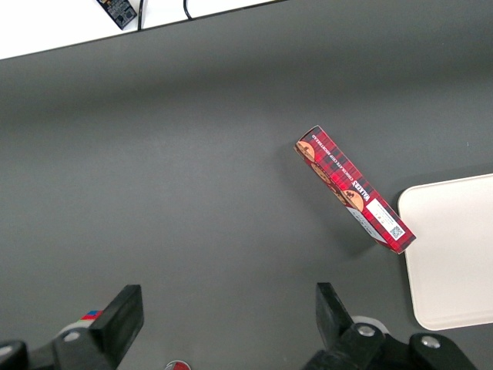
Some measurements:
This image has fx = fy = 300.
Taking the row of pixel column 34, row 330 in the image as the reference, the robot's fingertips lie above it.
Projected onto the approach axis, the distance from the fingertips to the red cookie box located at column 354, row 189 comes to 29.2 centimeters.
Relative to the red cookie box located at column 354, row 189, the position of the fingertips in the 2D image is lower.
